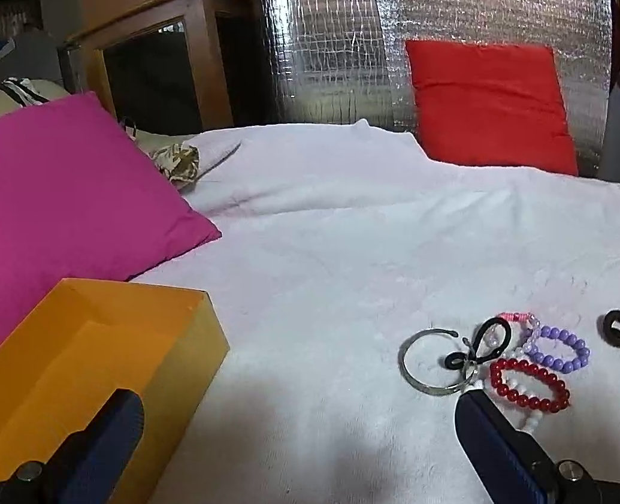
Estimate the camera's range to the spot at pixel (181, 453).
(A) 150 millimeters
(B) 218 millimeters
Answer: B
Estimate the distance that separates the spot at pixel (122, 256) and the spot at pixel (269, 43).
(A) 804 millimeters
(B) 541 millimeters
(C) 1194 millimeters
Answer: A
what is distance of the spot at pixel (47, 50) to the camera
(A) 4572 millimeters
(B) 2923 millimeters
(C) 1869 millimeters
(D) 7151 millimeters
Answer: B
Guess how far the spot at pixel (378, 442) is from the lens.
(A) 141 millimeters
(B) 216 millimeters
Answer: B
